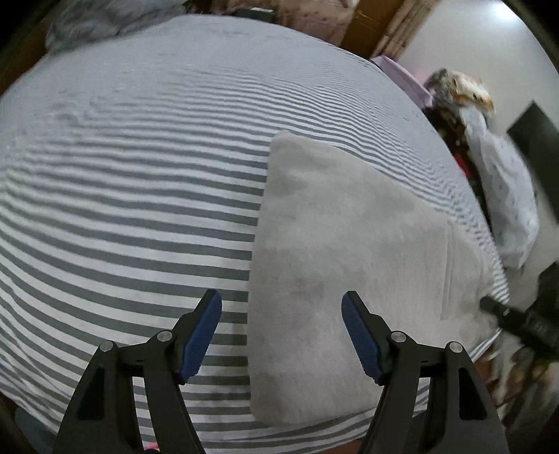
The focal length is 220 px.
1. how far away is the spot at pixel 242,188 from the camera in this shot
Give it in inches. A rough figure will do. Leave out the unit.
7
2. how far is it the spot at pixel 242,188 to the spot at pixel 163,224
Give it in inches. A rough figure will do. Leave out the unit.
3
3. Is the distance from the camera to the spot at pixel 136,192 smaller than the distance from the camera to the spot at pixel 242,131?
yes
